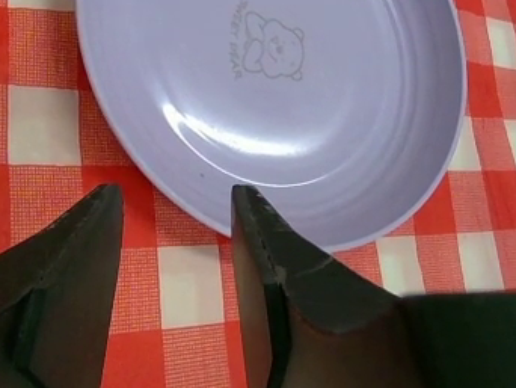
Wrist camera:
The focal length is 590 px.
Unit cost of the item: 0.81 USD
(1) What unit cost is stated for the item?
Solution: 0.81 USD
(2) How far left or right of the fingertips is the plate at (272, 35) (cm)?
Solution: Estimate: 4 centimeters right.
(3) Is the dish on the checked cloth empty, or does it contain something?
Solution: It is empty.
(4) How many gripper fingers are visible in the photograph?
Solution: Two gripper fingers are visible.
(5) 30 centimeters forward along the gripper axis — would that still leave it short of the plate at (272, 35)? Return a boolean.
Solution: false
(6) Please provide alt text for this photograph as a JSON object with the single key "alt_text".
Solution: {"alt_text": "A pale purple plate with a bear drawing on a red and white checked cloth, with dark gripper fingers in the foreground."}
